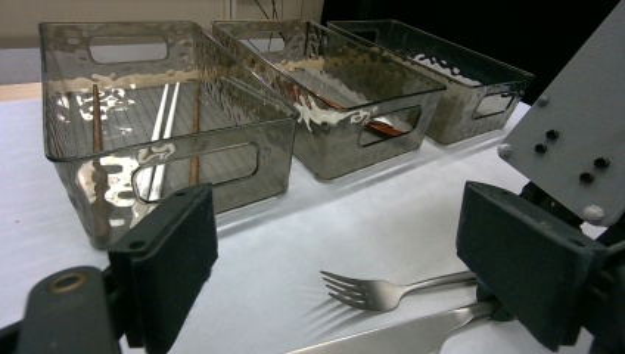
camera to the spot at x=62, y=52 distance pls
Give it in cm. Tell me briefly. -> 34.2 cm.
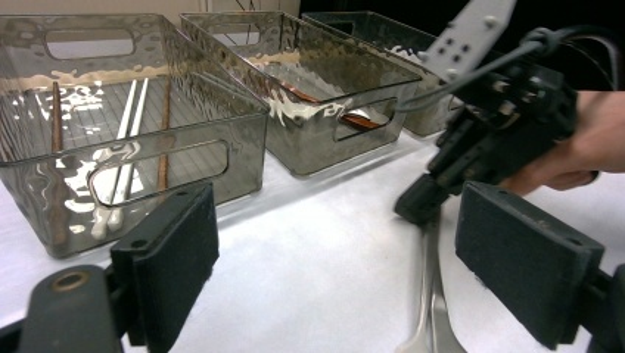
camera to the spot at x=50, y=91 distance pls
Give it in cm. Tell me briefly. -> 34.5 cm.
